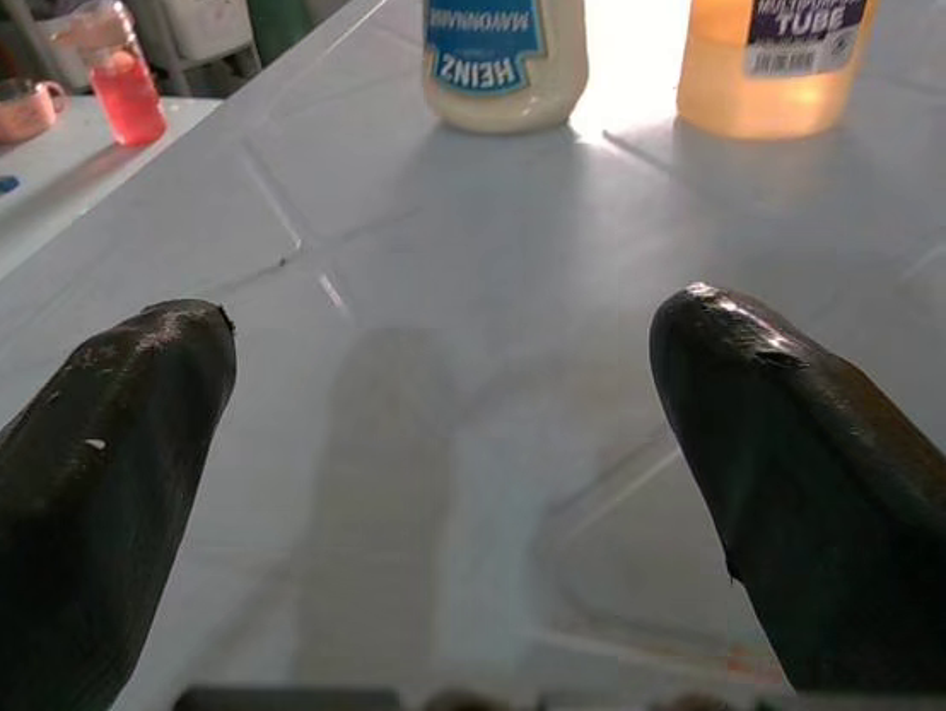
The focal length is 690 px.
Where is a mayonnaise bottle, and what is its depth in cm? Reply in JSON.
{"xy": [506, 11], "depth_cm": 22.5}
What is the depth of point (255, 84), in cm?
32.8
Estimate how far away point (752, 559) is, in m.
0.076
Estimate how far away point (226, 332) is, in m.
0.104
